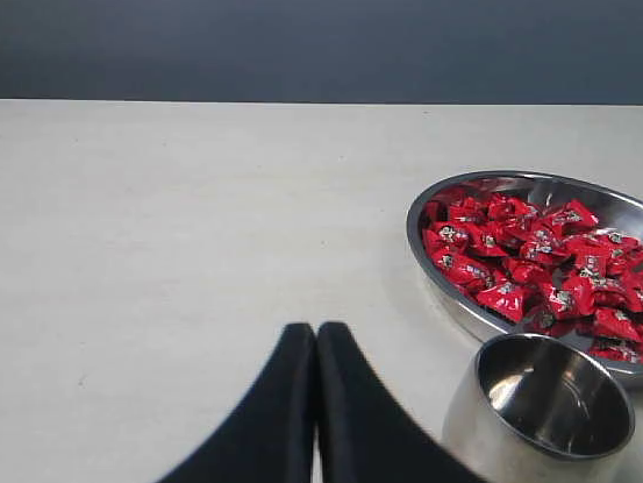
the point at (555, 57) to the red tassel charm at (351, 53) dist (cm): Red tassel charm not visible
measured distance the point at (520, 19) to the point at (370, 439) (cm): 97.8
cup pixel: (541, 417)
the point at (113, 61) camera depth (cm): 83.1
